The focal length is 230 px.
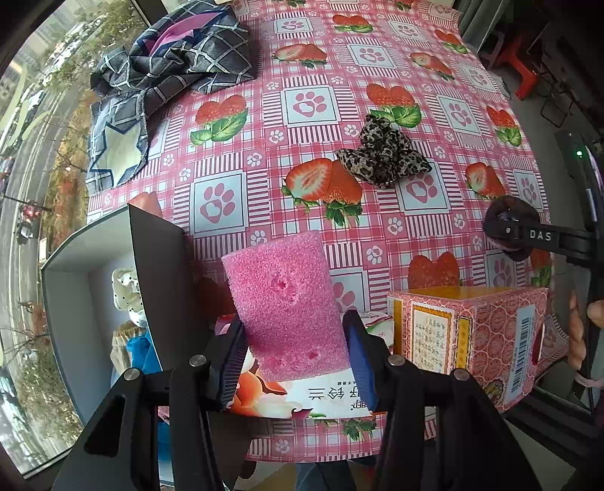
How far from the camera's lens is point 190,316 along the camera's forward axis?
0.712 ft

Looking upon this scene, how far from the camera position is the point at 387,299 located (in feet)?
0.766

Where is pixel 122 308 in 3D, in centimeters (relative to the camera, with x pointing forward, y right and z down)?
(19.9, -19.2, 5.7)

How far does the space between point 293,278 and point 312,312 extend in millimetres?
19

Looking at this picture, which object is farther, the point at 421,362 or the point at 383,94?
the point at 383,94

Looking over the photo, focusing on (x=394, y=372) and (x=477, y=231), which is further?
(x=477, y=231)

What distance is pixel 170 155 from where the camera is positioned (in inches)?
10.61

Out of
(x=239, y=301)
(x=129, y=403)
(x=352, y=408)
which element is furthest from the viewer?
(x=352, y=408)

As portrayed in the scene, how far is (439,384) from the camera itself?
0.062 m

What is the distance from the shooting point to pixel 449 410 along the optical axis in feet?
0.162

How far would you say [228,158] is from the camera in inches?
10.38

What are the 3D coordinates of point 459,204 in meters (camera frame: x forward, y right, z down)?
(0.239, 0.209, -0.068)

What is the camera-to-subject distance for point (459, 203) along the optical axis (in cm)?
23.9

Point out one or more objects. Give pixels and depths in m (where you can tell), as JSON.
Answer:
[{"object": "pink patterned carton", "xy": [472, 332], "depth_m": 0.090}, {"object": "pink sponge", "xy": [287, 302], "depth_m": 0.112}, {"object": "open grey box", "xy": [64, 302]}, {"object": "dark plaid cloth", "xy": [170, 64]}, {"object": "tissue pack", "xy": [302, 397], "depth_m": 0.171}]

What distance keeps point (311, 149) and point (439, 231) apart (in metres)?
0.183

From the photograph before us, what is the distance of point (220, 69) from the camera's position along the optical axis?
242mm

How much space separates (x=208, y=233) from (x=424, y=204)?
0.257 metres

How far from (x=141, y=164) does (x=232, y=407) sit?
1.095 ft
